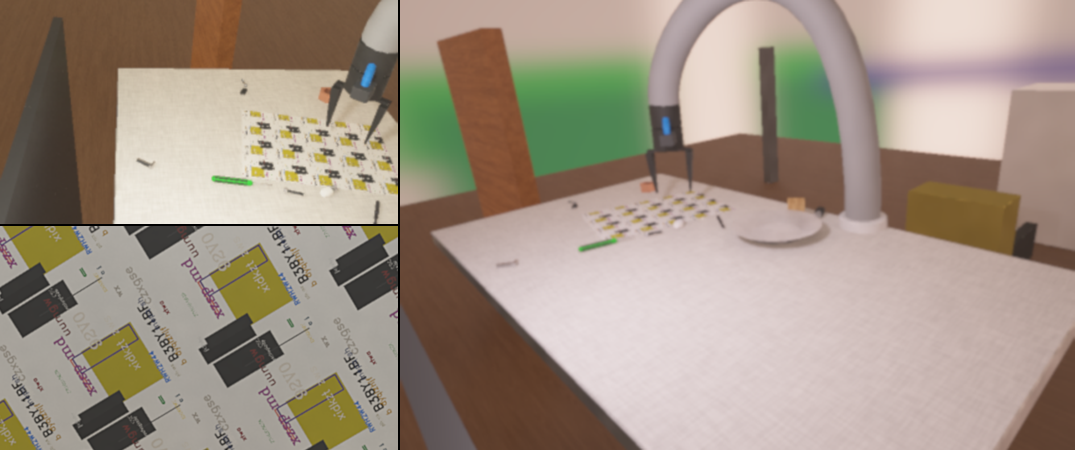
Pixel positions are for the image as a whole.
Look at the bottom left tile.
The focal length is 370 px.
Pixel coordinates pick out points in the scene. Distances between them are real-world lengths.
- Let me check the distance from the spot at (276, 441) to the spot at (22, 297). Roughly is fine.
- 12 cm.
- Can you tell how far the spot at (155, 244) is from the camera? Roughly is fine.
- 15 cm.
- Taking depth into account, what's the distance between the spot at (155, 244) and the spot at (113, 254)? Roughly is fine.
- 2 cm.
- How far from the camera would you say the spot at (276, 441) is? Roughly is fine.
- 16 cm.
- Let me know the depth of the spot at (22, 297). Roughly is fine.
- 15 cm.
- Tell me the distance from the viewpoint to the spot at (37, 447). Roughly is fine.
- 15 cm.
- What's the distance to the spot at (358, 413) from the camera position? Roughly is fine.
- 16 cm.
